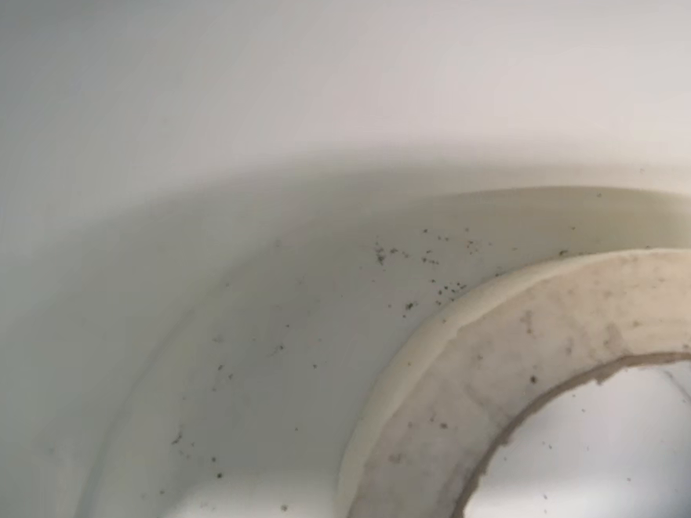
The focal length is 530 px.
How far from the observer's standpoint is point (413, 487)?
0.288 ft

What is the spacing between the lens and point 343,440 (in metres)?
0.122

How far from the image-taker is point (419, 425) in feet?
0.288

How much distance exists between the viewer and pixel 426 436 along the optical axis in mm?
88

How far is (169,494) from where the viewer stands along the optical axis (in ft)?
0.405

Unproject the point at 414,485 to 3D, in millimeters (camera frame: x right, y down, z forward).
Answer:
(12, 36, 88)

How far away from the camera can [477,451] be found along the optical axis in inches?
3.43

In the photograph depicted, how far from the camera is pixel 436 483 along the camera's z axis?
87 mm

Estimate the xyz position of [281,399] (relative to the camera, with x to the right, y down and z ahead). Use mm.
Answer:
(-13, 30, 122)

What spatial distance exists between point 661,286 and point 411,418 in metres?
0.049

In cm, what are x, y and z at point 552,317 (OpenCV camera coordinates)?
(3.6, 1.0, 8.7)

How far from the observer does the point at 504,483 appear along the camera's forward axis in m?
0.121

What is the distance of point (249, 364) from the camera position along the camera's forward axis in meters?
0.122
